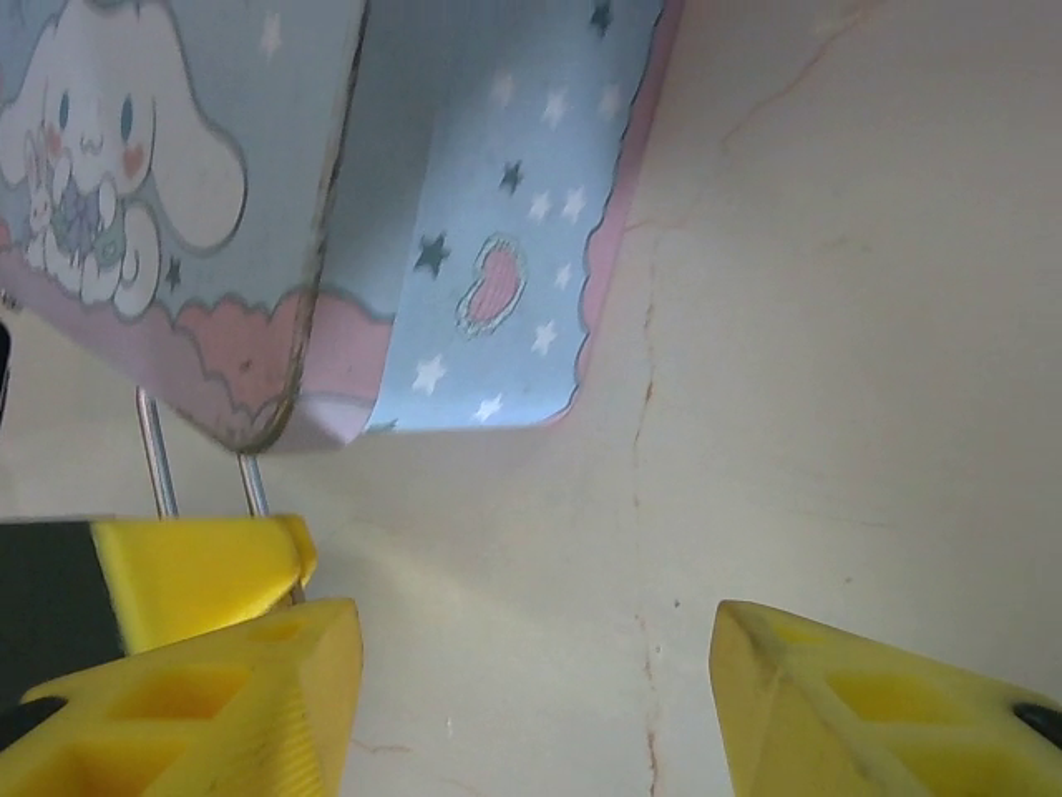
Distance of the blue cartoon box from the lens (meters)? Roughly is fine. Approx. 0.08 meters.
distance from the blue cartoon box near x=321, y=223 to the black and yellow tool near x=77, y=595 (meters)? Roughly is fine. Approx. 0.10 meters.
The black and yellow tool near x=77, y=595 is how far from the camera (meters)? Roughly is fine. Approx. 0.13 meters.
